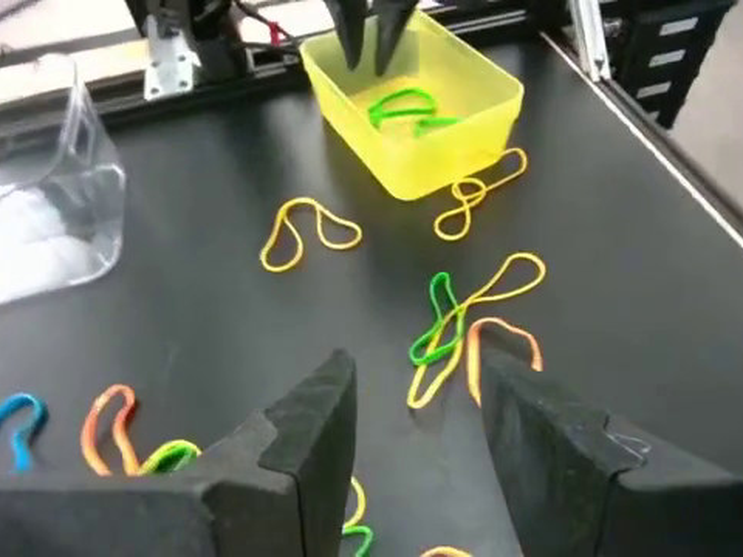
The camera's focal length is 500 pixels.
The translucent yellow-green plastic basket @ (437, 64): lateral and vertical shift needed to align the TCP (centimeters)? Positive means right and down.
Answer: [4.9, -9.0]
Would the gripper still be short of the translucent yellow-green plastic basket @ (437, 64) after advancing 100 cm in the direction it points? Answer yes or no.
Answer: No
